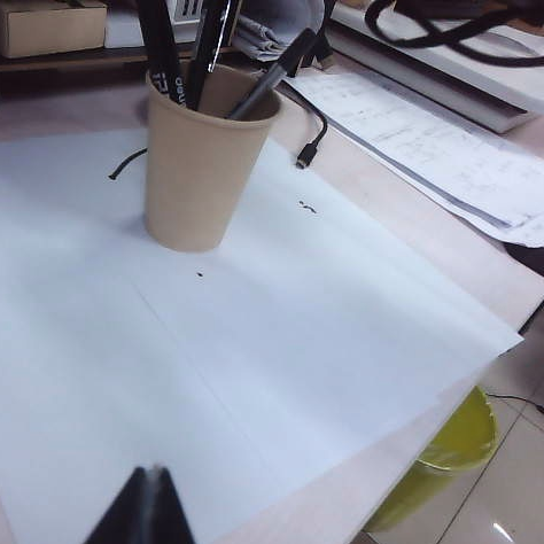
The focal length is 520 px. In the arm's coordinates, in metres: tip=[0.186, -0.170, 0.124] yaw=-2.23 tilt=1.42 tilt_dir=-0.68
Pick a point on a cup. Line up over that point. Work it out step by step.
Cup: at (197, 161)
Going straight down, the gripper lands: below the picture
Offset right in the picture ≈ 0.008 m
Offset up in the picture ≈ 0.200 m
Picture right, in the arm's axes = (cos(yaw), sin(yaw)) = (cos(-2.23), sin(-2.23)) = (-0.612, -0.790)
Picture up, in the arm's axes = (-sin(yaw), cos(yaw)) = (0.790, -0.612)
Move = offset right · picture right + offset up · picture up = 0.008 · (-0.612, -0.790) + 0.200 · (0.790, -0.612) = (0.153, -0.129) m
Target = tip + move = (0.186, -0.170) + (0.153, -0.129) = (0.339, -0.299) m
Length of the move = √(0.153² + (-0.129)²) = 0.200 m
Lined up already (within 0.02 m)? 0.200 ≥ 0.02, so no
